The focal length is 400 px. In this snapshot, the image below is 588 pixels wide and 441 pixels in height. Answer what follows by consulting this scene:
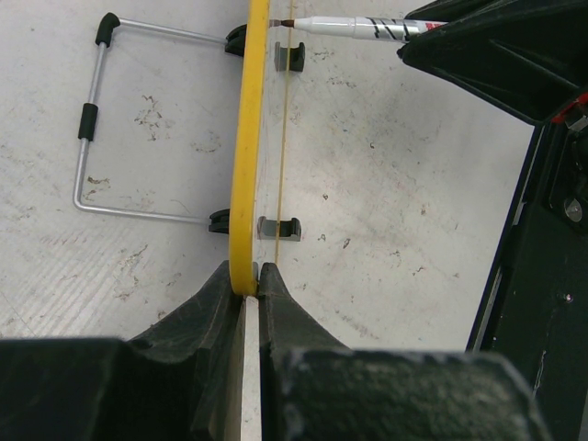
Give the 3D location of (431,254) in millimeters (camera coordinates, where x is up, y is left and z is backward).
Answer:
(-32, -131, -390)

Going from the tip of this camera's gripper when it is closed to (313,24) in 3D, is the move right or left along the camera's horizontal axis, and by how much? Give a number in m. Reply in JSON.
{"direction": "right", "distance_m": 0.026}

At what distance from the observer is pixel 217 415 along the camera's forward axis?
0.07m

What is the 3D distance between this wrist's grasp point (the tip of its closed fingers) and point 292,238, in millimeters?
181

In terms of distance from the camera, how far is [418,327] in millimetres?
365

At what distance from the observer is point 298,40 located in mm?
380

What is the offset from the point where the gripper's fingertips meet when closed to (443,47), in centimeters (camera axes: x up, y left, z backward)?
(10.0, -8.6, -4.4)

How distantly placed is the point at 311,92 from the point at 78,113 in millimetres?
202

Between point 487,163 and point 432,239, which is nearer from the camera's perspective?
point 432,239

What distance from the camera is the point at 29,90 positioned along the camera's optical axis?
26.9 centimetres

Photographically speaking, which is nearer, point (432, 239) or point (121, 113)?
point (121, 113)

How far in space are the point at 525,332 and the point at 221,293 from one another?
1.353 ft

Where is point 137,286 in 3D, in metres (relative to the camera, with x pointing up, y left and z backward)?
(-0.047, 0.111, -0.273)

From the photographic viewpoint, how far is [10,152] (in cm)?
25.6

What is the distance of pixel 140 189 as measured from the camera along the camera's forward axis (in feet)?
0.94

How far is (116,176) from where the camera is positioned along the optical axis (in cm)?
28.3

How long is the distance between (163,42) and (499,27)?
0.25 m

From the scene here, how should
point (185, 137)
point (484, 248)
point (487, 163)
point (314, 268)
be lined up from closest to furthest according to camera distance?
1. point (185, 137)
2. point (314, 268)
3. point (484, 248)
4. point (487, 163)

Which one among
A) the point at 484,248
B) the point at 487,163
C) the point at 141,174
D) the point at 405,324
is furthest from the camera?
the point at 487,163

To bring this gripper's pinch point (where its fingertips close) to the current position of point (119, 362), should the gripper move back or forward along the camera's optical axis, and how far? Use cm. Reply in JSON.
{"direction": "back", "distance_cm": 11.3}

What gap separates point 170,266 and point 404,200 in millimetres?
229

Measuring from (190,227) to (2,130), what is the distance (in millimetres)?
144

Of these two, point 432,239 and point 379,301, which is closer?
point 379,301

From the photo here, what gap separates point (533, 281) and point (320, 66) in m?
0.32

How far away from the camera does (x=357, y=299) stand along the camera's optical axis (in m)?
0.35

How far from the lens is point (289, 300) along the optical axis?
0.10 metres

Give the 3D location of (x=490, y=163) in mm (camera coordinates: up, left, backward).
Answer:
(63, -215, -453)
